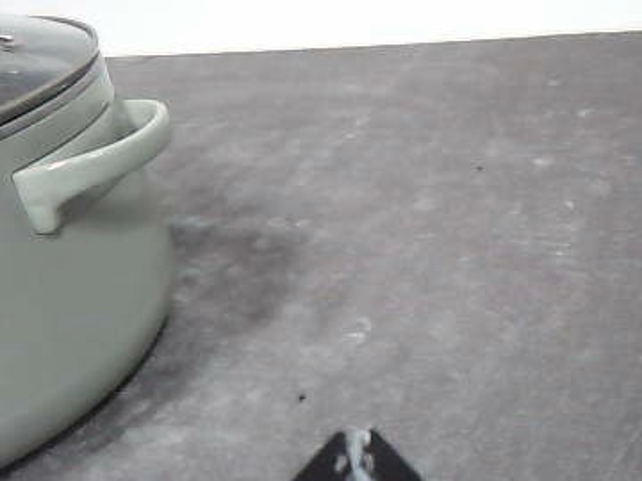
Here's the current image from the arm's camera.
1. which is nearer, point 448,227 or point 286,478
point 286,478
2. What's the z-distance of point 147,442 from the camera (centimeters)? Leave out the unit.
33.2
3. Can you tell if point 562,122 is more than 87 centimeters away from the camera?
Nope
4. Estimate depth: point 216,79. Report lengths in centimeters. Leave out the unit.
77.7
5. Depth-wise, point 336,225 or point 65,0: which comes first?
point 336,225
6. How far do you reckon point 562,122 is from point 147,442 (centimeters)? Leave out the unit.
37.0
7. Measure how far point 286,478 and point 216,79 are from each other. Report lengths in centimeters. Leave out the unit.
54.1
